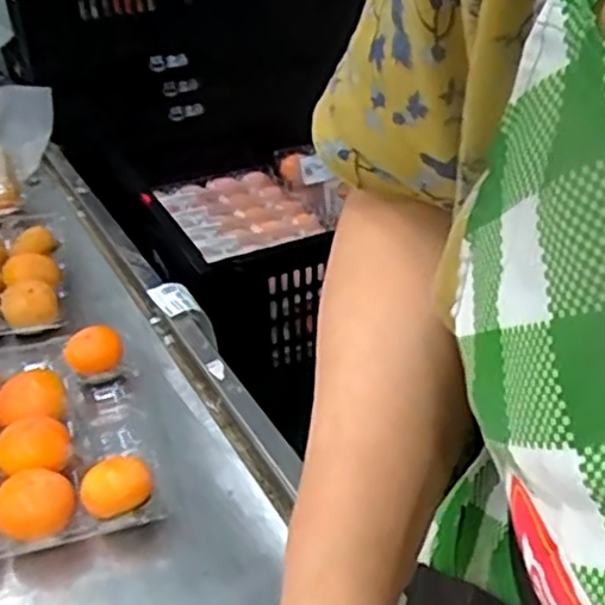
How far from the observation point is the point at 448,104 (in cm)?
26.9

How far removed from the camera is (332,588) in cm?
24.5

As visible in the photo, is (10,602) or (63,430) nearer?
(10,602)

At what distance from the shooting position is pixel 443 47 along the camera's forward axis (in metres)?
0.259

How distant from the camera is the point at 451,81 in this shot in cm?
26.6

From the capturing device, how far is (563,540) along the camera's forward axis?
0.664ft

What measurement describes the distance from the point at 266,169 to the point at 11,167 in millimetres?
382

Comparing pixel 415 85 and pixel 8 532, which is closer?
pixel 415 85

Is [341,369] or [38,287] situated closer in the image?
[341,369]

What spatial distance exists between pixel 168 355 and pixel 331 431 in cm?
39.2

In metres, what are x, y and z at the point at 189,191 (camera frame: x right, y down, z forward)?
(-0.166, -0.164, 1.128)

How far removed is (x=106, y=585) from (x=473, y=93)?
38.5cm

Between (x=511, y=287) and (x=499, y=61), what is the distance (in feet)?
0.251

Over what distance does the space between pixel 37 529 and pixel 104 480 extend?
0.165ft

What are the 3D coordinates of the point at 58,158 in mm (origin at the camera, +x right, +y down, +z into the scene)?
(-324, -191, 1015)

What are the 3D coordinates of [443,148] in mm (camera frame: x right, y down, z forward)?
(51, -56, 282)

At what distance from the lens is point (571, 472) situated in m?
0.189

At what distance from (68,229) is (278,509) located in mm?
450

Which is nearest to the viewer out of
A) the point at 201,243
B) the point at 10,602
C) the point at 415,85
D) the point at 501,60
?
the point at 501,60

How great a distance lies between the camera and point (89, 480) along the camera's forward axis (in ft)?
1.652

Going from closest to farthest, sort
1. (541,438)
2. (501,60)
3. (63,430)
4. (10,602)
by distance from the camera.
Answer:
(541,438) → (501,60) → (10,602) → (63,430)

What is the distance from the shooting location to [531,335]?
197 millimetres

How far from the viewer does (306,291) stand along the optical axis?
2.901ft
